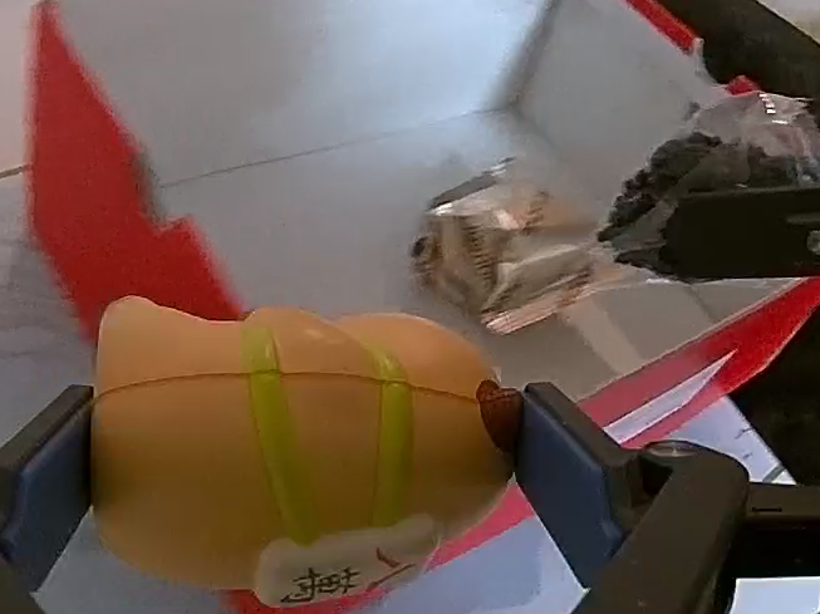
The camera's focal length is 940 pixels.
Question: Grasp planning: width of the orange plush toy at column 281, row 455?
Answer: That'd be about 6.2 cm.

